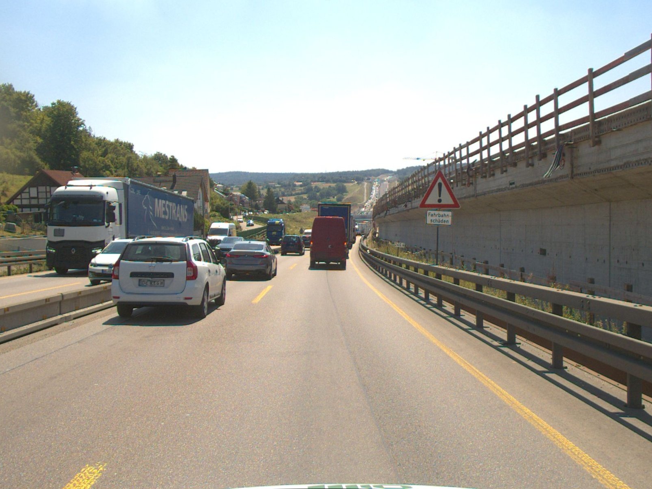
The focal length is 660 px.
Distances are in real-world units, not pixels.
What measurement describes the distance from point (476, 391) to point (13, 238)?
213 ft

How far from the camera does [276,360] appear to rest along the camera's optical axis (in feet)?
28.2

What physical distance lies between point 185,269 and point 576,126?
10139mm

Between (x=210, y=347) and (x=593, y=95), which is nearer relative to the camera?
(x=210, y=347)

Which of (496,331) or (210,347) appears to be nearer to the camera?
(210,347)

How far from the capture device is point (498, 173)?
2327 centimetres

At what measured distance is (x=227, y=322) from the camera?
40.4 feet

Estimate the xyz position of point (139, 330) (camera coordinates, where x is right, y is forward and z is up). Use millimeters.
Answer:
(-3152, 11140, -1382)

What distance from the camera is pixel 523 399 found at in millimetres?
6639

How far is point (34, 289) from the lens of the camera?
2058 centimetres

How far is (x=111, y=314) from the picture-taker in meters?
13.5

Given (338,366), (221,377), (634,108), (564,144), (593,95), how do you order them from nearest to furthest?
(221,377)
(338,366)
(634,108)
(593,95)
(564,144)

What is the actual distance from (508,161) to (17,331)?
16.7m

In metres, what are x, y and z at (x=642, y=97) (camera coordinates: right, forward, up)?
(6.19, 12.87, 2.74)

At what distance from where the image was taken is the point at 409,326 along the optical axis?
12170mm

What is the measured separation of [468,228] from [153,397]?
91.8 feet

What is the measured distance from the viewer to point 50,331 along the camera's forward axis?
1092 cm

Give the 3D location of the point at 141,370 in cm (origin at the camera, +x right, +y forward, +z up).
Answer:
(-220, 785, -143)

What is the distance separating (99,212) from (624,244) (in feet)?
72.5

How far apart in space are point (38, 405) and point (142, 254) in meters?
5.65

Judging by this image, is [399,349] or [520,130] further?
[520,130]

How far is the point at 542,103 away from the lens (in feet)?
59.6

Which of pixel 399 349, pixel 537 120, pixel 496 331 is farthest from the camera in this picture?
pixel 537 120
